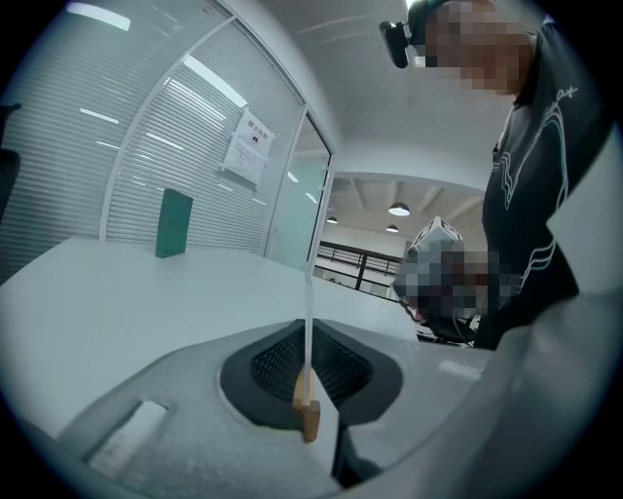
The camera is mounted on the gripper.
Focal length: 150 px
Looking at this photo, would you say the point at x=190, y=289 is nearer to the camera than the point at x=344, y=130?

yes

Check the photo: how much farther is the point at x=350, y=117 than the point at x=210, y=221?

approx. 1.371 m

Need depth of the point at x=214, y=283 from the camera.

approx. 0.389 m

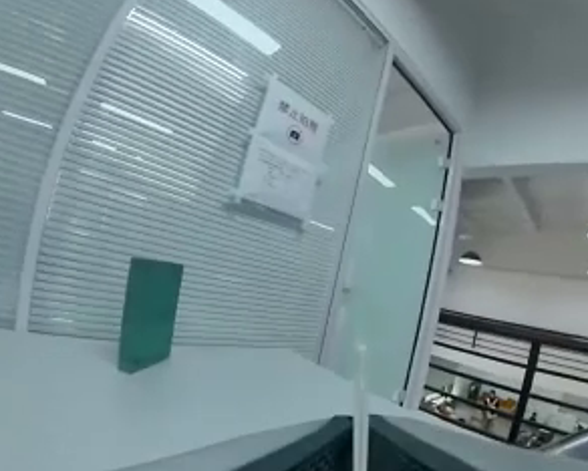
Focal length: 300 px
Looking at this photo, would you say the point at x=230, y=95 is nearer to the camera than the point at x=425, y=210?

yes

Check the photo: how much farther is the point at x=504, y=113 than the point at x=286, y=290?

approx. 0.760 m

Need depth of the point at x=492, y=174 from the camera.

approx. 2.037 m

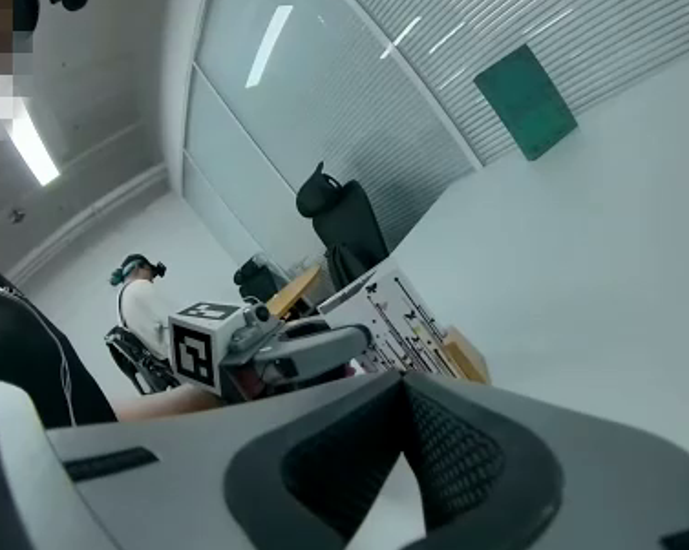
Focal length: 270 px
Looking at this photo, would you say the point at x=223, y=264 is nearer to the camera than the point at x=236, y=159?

no

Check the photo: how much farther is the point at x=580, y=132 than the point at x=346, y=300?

approx. 0.195 m

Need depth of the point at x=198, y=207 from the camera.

approx. 3.381 m

